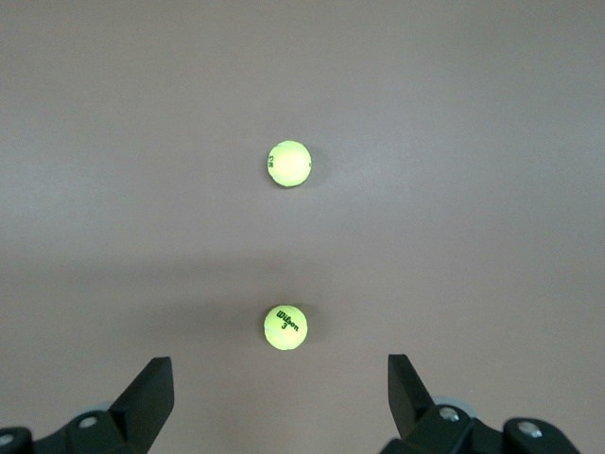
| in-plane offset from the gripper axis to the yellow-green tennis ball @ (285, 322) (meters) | left 0.015, then down 0.124 |
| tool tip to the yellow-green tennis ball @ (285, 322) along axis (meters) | 0.371 |
